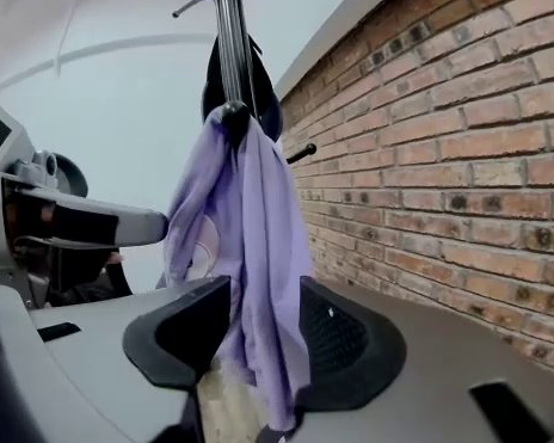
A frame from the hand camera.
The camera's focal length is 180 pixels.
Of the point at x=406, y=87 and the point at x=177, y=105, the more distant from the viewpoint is the point at x=177, y=105.
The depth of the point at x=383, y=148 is 0.46 m.
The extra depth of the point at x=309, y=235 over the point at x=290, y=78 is 0.35 m.
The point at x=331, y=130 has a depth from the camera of 0.63 m.
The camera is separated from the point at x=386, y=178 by 0.48 m.
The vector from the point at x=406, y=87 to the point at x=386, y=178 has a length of 0.25 m.
